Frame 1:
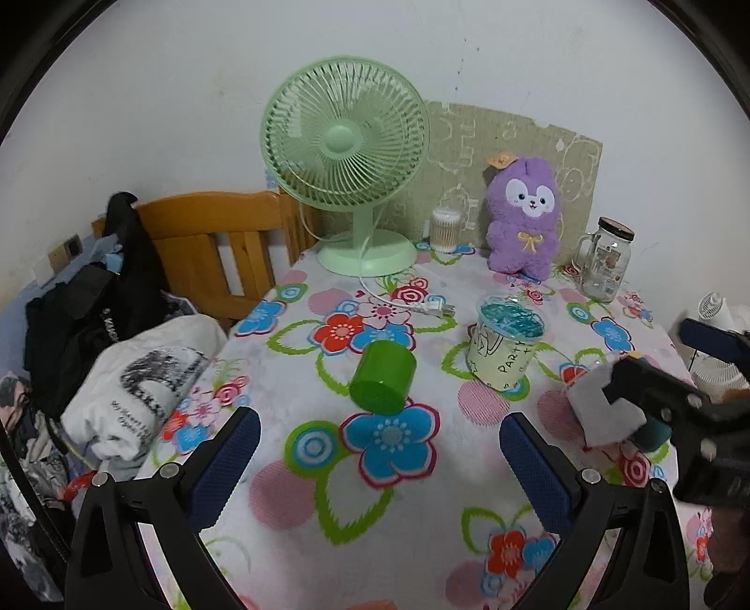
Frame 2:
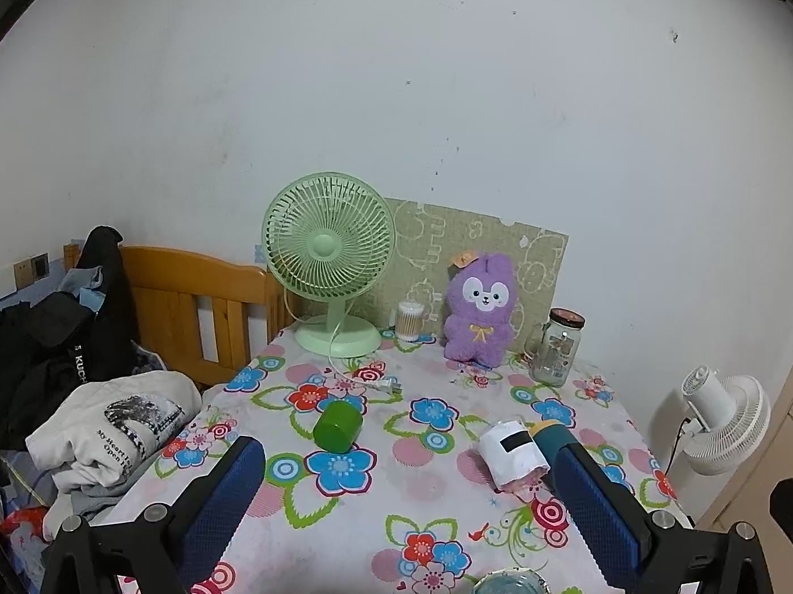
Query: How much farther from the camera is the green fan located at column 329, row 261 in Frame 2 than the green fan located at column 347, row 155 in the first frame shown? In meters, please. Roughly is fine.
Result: 0.22 m
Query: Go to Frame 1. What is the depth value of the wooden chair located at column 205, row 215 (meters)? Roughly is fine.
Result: 0.57 m
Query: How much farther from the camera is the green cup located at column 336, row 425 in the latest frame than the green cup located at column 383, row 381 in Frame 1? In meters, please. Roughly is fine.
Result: 0.17 m
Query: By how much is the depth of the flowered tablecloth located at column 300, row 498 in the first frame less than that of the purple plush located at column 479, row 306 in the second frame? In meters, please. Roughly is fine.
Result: 0.47 m
